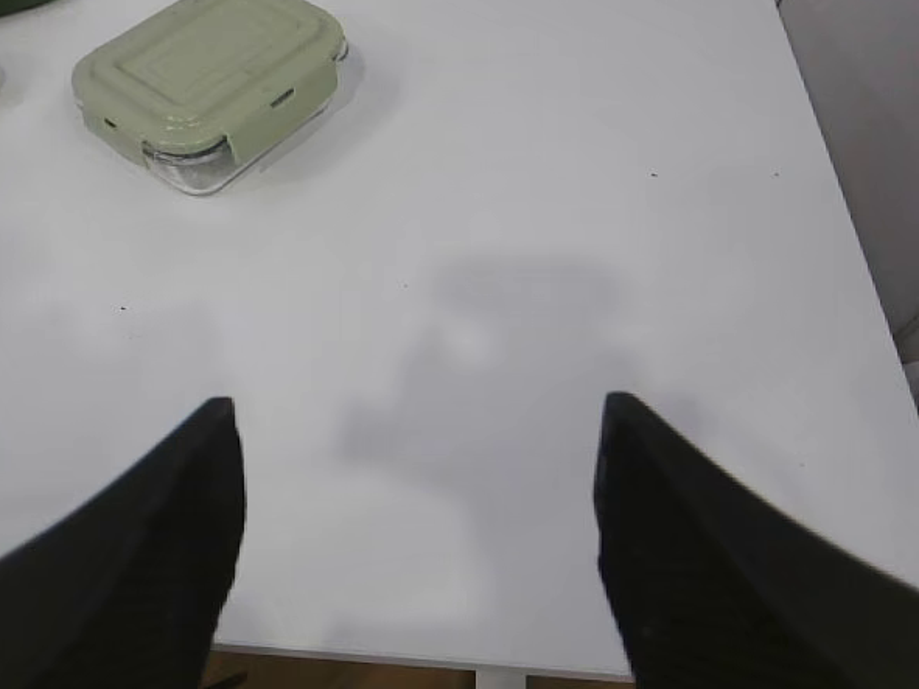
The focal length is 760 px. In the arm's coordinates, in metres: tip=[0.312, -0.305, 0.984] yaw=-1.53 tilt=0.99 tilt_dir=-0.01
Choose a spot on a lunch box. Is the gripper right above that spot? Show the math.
Lunch box: at (212, 81)
Going straight down, the gripper lands at: (369, 647)
Gap right in the image ≈ -0.091 m
Gap up in the image ≈ 0.271 m
Image right, in the arm's axes = (cos(yaw), sin(yaw)) = (cos(-1.53), sin(-1.53)) = (0.041, -0.999)
Image up, in the arm's axes = (-sin(yaw), cos(yaw)) = (0.999, 0.041)
Move = gap right × image right + gap up × image up = -0.091 × (0.041, -0.999) + 0.271 × (0.999, 0.041) = (0.267, 0.102) m
Goal = tip + move = (0.312, -0.305) + (0.267, 0.102) = (0.579, -0.203) m
Distance to move = √(0.267² + 0.102²) = 0.286 m
Lined up (within 0.02 m)? 0.286 ≥ 0.02, so no
